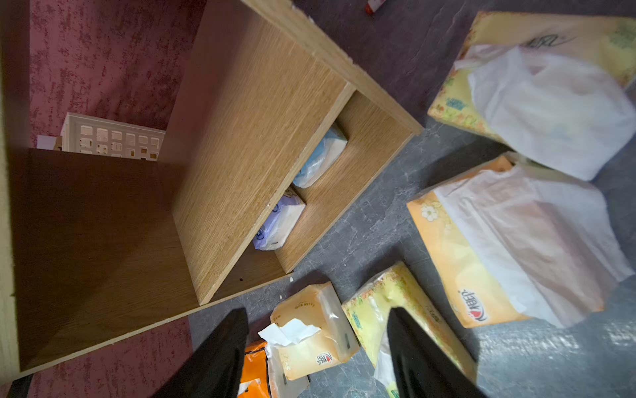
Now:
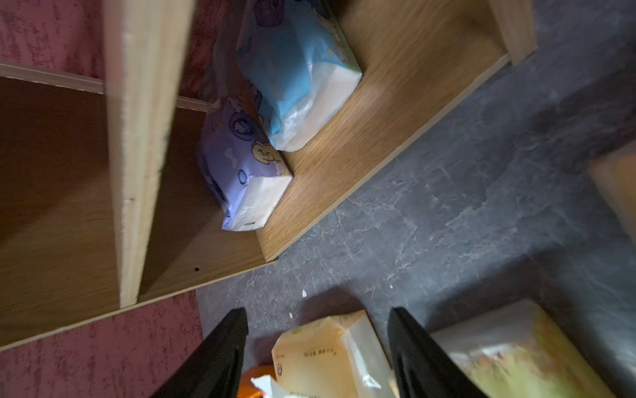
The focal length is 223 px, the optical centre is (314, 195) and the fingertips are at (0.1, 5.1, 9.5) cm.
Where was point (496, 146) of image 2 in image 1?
[388, 192]
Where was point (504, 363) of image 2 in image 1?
[383, 281]
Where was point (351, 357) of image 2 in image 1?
[323, 305]
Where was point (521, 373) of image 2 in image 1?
[388, 283]
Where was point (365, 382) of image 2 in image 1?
[330, 316]
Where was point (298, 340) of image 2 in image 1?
[290, 302]
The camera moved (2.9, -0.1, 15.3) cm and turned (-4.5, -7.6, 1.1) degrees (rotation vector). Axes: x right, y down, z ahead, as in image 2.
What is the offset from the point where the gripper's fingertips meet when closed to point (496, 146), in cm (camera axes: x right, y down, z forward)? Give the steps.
Match in image 1: (388, 192)
Lens distortion: small
Corrected for the turn = (388, 192) rotated by (4.5, 7.6, -1.1) degrees = (423, 172)
Disparity in x = 423 - 496 = -73 px
Pixels from centre = 423 - 314 = 109 px
Depth = (focal length * move right - pixels from centre * move ahead) / disparity = (223 * 2.9 - 109 * 15.3) / (-73) = (646.7 - 1667.7) / (-73) = -1021 / (-73) = 14.0 cm
Right of the camera ~ 11.5 cm
Down from the camera ~ -2.9 cm
From the fingertips = (right, down, depth) - fingertips = (11.5, -2.9, 14.0) - (0.1, 5.1, 9.5) = (11.4, -8.0, 4.5) cm
If I closed now, would that point be between the fingertips? no
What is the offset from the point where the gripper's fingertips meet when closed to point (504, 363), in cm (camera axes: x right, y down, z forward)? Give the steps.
Match in image 1: (383, 281)
Lens distortion: small
Corrected for the turn = (383, 281) rotated by (4.5, 7.6, -1.1) degrees = (416, 264)
Disparity in y = 264 - 363 = -99 px
Pixels from centre = 264 - 195 = 69 px
Depth = (focal length * move down - pixels from centre * move ahead) / disparity = (223 * (-0.1) - 69 * 15.3) / (-99) = (-22.3 - 1055.7) / (-99) = -1078 / (-99) = 10.9 cm
Right of the camera ~ 9.3 cm
Down from the camera ~ 7.7 cm
From the fingertips = (right, down, depth) - fingertips = (9.3, 7.7, 10.9) - (0.1, 5.1, 9.5) = (9.2, 2.6, 1.4) cm
If I closed now, would that point be between the fingertips? no
